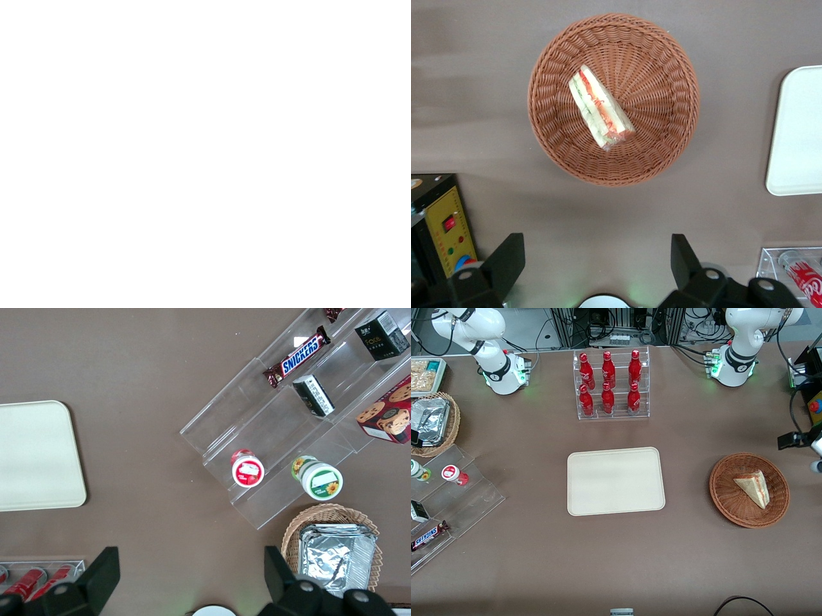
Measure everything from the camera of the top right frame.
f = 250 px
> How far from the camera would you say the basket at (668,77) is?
Depth: 44.5 cm.
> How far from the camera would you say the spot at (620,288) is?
Depth: 65.4 cm.
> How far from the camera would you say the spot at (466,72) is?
Depth: 45.6 cm.
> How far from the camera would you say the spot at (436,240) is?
Depth: 46.7 cm.
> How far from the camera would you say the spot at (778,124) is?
Depth: 48.4 cm.
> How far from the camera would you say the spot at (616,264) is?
Depth: 62.4 cm.
